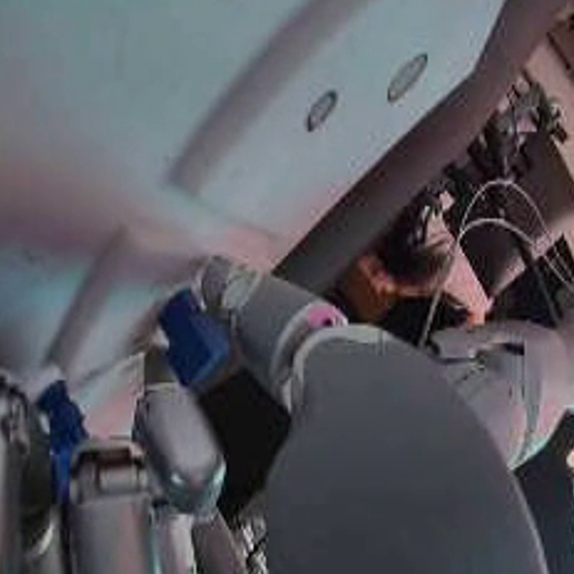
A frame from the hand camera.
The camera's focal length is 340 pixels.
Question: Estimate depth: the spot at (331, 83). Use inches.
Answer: 3.8

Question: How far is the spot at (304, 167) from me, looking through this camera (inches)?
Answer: 5.2

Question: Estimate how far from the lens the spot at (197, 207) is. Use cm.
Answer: 10.5

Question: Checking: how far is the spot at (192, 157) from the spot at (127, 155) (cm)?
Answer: 1.9

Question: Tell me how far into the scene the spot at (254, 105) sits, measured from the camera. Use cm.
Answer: 8.3

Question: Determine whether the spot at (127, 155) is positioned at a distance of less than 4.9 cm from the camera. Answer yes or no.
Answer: no

